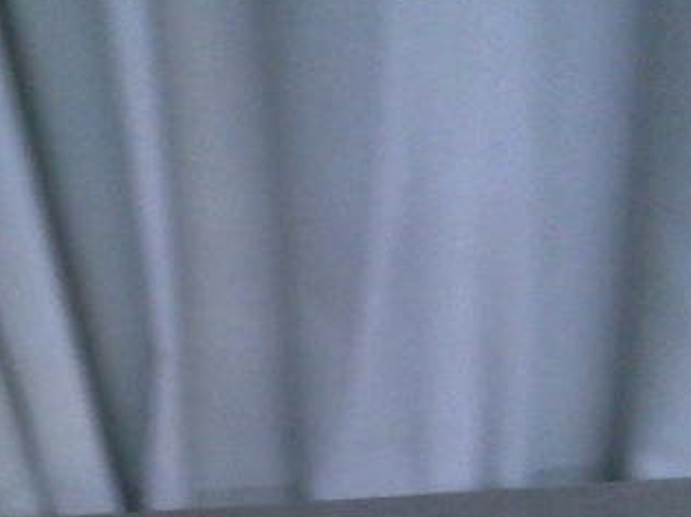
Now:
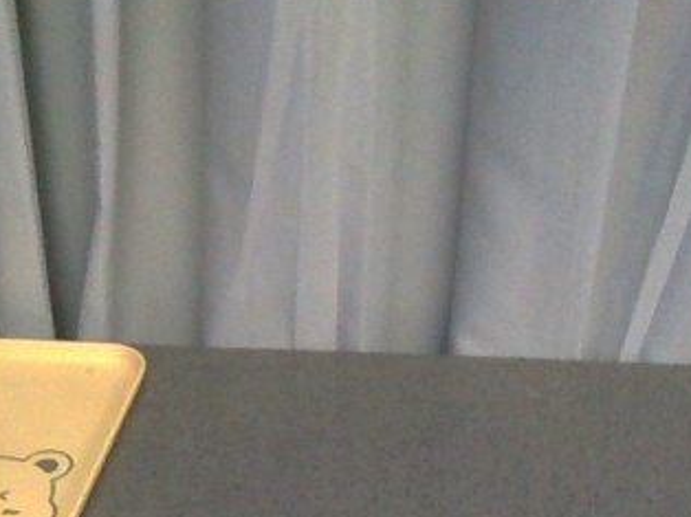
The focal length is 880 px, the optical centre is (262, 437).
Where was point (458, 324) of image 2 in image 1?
[638, 441]
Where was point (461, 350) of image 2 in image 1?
[645, 474]
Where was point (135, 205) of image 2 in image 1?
[204, 345]
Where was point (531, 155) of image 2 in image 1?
out of view
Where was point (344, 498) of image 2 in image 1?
out of view
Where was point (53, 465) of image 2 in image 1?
out of view
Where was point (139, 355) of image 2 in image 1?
out of view
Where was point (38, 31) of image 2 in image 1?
[56, 150]
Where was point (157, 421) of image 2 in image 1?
out of view
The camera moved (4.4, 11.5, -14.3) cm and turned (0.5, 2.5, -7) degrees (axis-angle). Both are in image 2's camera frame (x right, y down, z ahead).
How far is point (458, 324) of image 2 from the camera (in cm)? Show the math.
In image 1: (638, 441)
Lens distortion: small
With the camera's turn undone = (638, 441) rotated by (-0.5, -2.5, 7) degrees = (590, 491)
Parallax in y = 491 - 324 = 167 px
Pixels from centre = 491 - 437 = 54 px
Depth = (focal length * move down - pixels from centre * move ahead) / parallax = (880 * 11.5 - 54 * (-14.3)) / 167 = (10120 - (-772.2)) / 167 = 10892.2 / 167 = 65.2 cm
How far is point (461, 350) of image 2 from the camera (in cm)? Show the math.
In image 1: (645, 474)
Lens distortion: small
With the camera's turn undone = (645, 474) rotated by (-0.5, -2.5, 7) degrees = (593, 524)
Parallax in y = 524 - 350 = 174 px
Pixels from centre = 524 - 437 = 87 px
Depth = (focal length * move down - pixels from centre * move ahead) / parallax = (880 * 11.5 - 87 * (-14.3)) / 174 = (10120 - (-1244.1)) / 174 = 11364.1 / 174 = 65.3 cm
